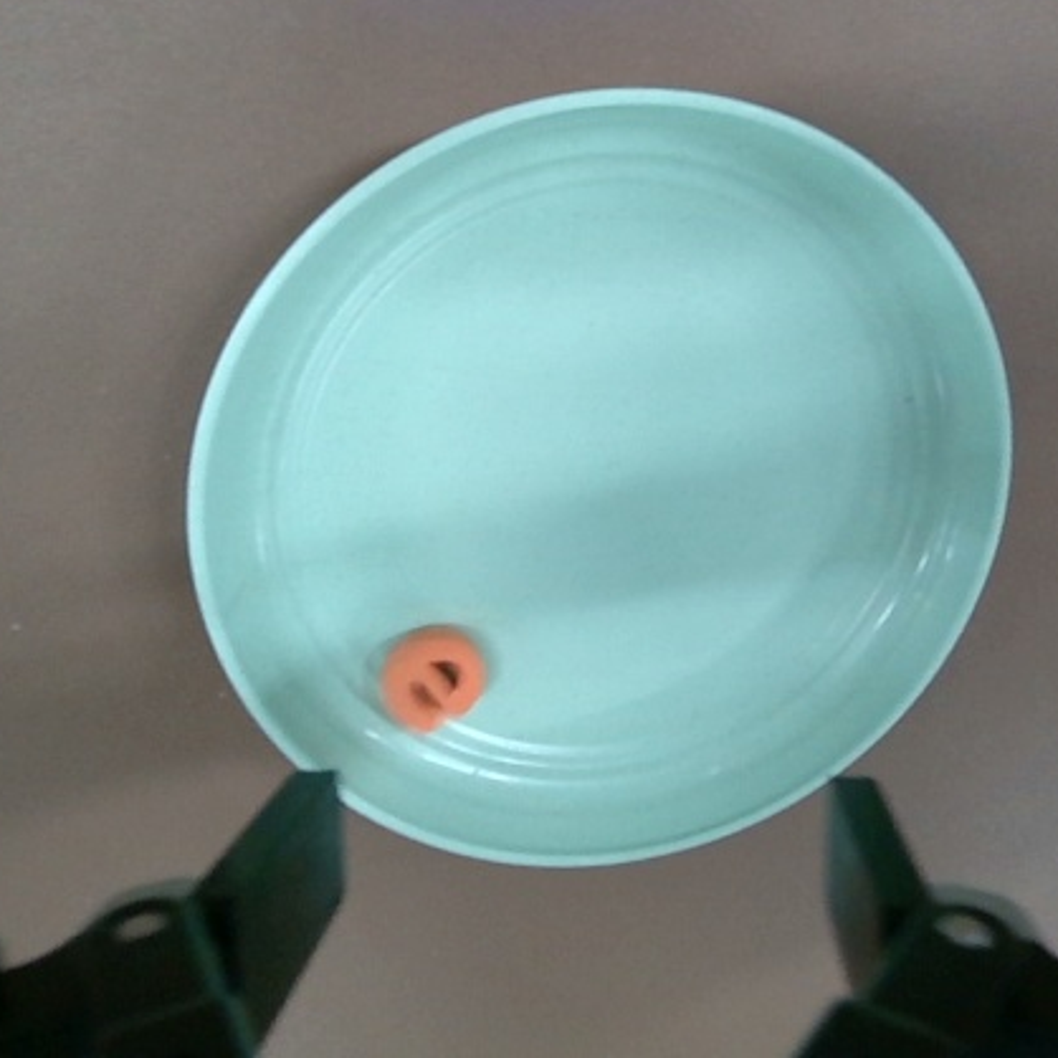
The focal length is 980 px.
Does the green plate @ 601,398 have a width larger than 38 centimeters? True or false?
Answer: false
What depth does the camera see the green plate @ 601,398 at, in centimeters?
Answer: approx. 24.2 centimeters
